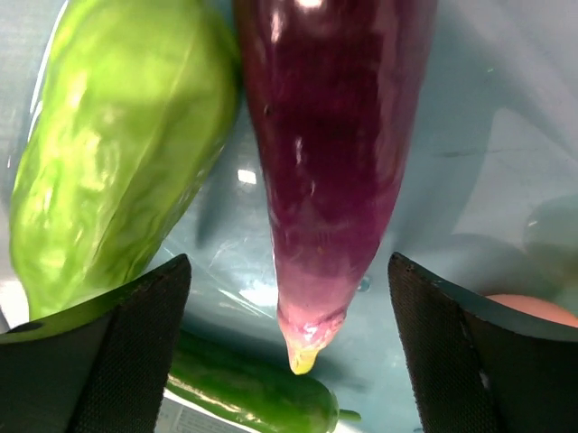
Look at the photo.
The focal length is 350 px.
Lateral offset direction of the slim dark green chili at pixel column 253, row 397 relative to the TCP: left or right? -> Left
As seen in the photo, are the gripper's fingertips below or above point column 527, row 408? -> Above
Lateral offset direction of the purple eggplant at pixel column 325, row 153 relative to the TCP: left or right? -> Right
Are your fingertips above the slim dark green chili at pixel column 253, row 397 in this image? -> Yes
